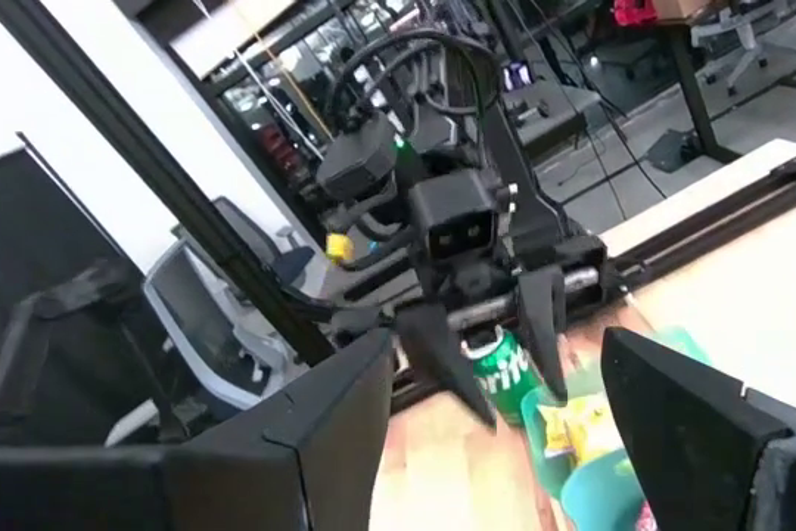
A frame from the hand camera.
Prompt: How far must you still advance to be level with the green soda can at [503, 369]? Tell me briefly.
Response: Around 35.6 cm to go.

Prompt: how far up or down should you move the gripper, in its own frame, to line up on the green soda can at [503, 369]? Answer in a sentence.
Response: The green soda can at [503, 369] is 23.5 cm down.

